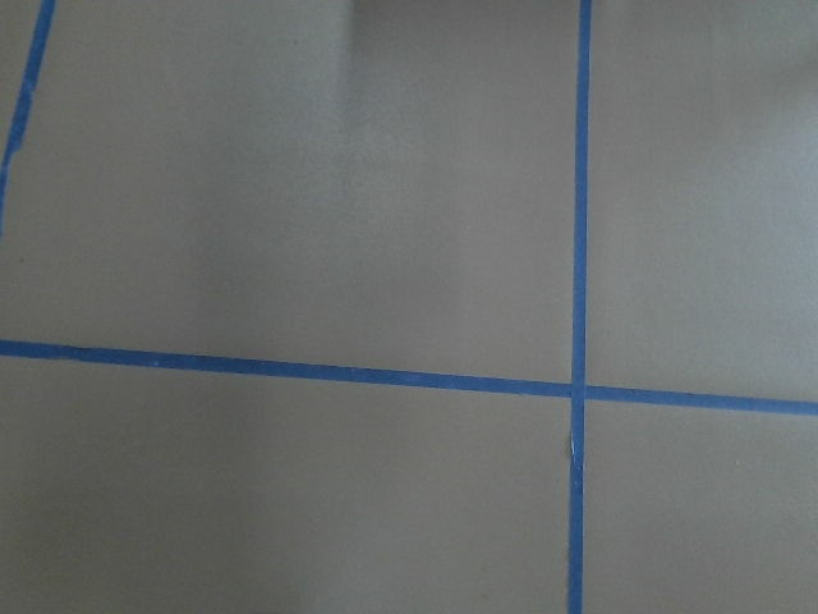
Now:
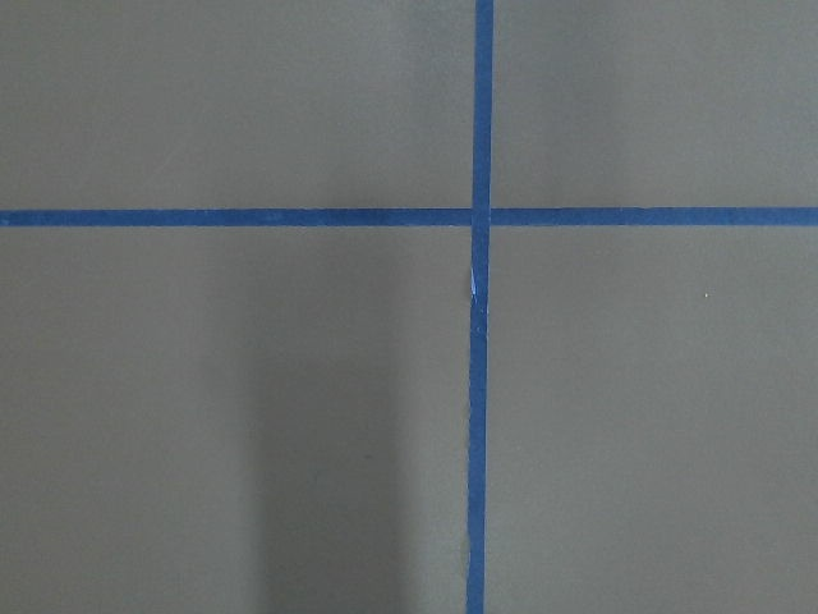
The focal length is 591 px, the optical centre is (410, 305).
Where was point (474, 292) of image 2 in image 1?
[573, 452]
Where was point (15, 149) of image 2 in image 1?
[176, 297]
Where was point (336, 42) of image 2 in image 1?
[469, 243]
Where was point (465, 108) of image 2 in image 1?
[566, 305]
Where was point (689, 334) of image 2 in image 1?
[728, 492]
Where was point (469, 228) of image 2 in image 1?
[569, 399]
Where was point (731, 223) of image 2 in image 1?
[751, 408]
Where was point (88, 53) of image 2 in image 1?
[257, 223]
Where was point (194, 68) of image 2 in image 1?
[351, 248]
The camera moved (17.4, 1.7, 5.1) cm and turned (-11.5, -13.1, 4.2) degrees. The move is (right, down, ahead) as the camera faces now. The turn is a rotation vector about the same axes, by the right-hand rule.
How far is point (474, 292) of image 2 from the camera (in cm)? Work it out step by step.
Same point in image 1: (573, 452)
Lens distortion: small
Without the rotation = (573, 452) rotated by (11.5, 13.1, -4.2) degrees = (731, 320)
Parallax in x = 731 − 474 = 257 px
Pixels from centre = 731 − 410 = 321 px
Depth = (focal length × move right − pixels from centre × move ahead) ÷ parallax = (591 × 17.4 − 321 × 5.1) ÷ 257 = (10283.4 − 1637.1) ÷ 257 = 8646.3 ÷ 257 = 33.6 cm
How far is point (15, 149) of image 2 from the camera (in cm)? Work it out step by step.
Same point in image 1: (176, 297)
Lens distortion: small
Without the rotation = (176, 297) rotated by (11.5, 13.1, -4.2) degrees = (315, 192)
Parallax in x = 315 − 15 = 300 px
Pixels from centre = 315 − 410 = -95 px
Depth = (focal length × move right − pixels from centre × move ahead) ÷ parallax = (591 × 17.4 − (-95) × 5.1) ÷ 300 = (10283.4 − (-484.5)) ÷ 300 = 10767.9 ÷ 300 = 35.9 cm
